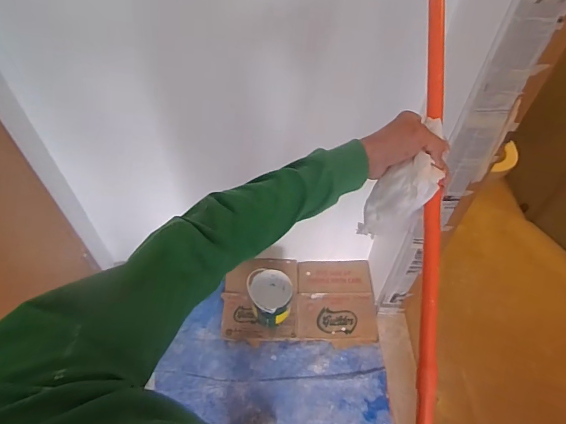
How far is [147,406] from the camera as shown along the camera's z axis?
24.7 cm

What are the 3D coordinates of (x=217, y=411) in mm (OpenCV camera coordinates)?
(-239, 729, 1412)

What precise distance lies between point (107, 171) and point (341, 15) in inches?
37.41

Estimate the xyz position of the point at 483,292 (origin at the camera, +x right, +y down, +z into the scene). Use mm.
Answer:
(950, 380, 1830)

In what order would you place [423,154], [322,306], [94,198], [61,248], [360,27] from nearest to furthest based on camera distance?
1. [423,154]
2. [360,27]
3. [61,248]
4. [94,198]
5. [322,306]

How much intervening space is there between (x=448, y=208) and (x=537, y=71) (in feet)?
1.437

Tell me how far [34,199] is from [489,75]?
48.76 inches

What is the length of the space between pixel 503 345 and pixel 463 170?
104.6 cm

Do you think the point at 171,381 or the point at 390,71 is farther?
the point at 171,381

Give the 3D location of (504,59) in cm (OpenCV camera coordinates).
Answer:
(44.0, -30.4, 76.9)

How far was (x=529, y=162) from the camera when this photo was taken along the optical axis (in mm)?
2173

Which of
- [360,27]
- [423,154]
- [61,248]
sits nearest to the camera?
[423,154]

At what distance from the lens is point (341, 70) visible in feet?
3.684

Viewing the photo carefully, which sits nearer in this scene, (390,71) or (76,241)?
(390,71)

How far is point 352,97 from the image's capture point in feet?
3.770

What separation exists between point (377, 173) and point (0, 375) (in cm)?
42.0

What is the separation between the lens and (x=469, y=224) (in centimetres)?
201.7

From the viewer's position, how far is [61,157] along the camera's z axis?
4.435ft

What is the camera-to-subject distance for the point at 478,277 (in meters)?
1.882

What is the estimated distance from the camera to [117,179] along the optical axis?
55.61 inches

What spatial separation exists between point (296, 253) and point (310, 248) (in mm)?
71

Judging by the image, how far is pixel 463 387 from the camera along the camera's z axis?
5.207 ft

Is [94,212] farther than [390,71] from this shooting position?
Yes
